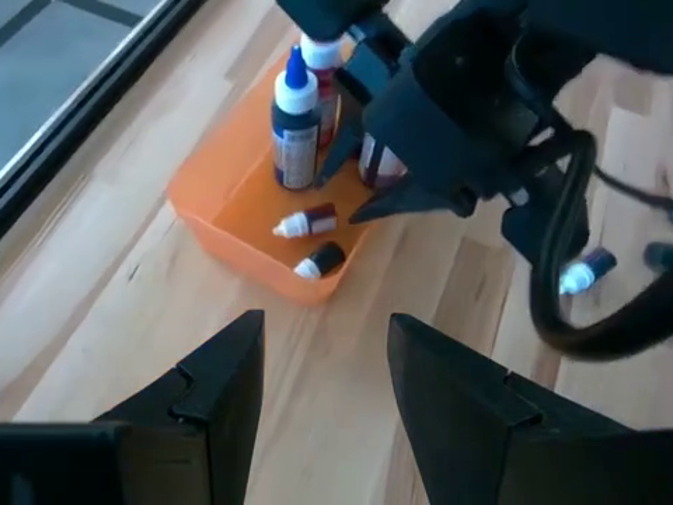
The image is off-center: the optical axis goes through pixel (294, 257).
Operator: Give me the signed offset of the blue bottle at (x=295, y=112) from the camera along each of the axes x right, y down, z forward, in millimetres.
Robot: 1, -92, 292
